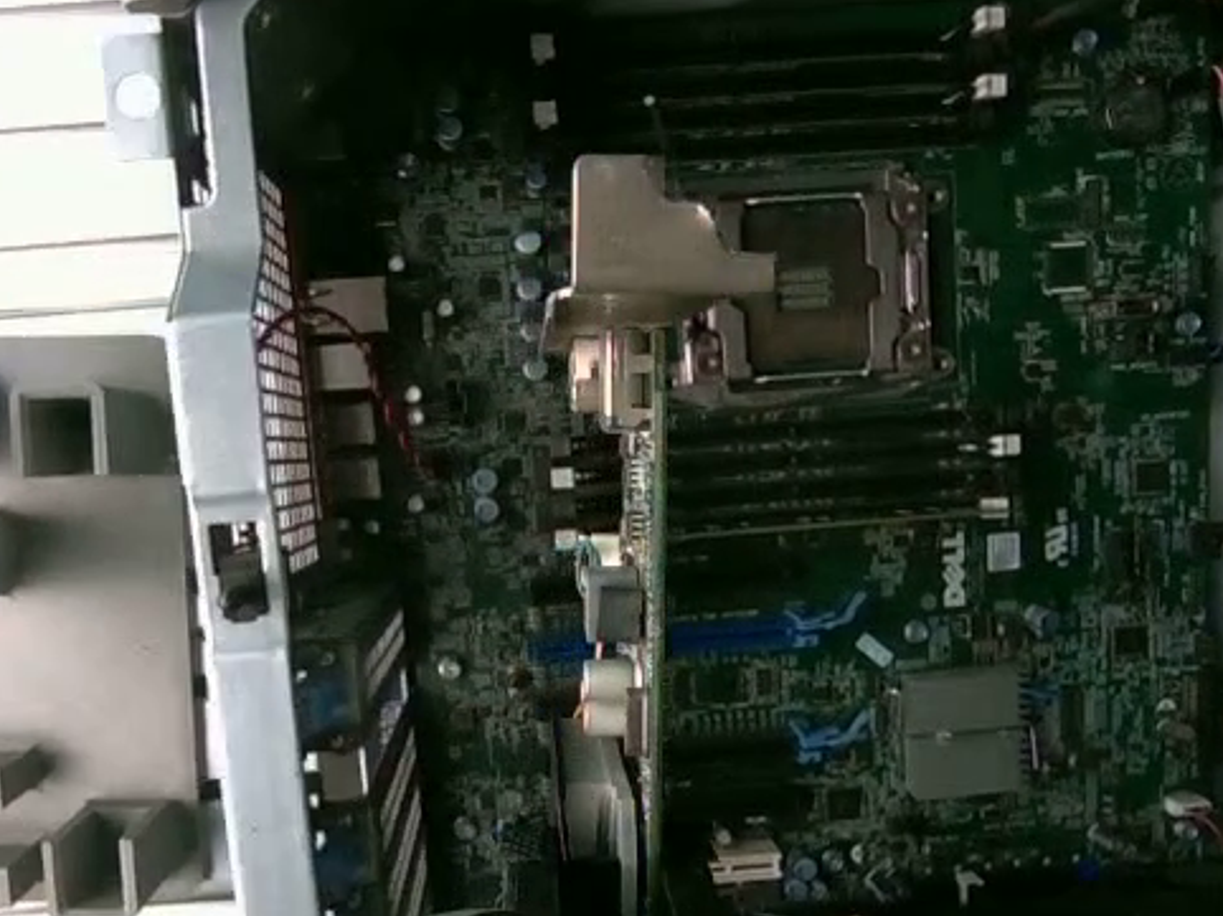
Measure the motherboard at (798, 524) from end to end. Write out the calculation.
Real size ~ 29.4 cm
Endpoints: (784, 41), (809, 898)
Size in the image = sqrt((809 - 784)**2 + (898 - 41)**2) = 857 px
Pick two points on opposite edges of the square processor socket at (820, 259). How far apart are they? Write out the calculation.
Real size ~ 6.3 cm
Endpoints: (815, 186), (829, 375)
Size in the image = sqrt((829 - 815)**2 + (375 - 186)**2) = 190 px
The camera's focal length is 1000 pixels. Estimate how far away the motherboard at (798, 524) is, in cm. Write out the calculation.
Depth = focal length * real size / size in the image = 1000 * 29.4 / 857 = 34.3 cm
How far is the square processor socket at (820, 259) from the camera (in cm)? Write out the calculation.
Depth = focal length * real size / size in the image = 1000 * 6.3 / 190 = 33.2 cm
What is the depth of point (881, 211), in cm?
33.1
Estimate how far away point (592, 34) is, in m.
0.325
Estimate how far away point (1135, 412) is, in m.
0.346
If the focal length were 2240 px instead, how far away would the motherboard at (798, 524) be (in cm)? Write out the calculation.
Depth = focal length * real size / size in the image = 2240 * 29.4 / 857 = 76.8 cm
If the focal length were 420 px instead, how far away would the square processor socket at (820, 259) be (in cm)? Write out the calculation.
Depth = focal length * real size / size in the image = 420 * 6.3 / 190 = 13.9 cm
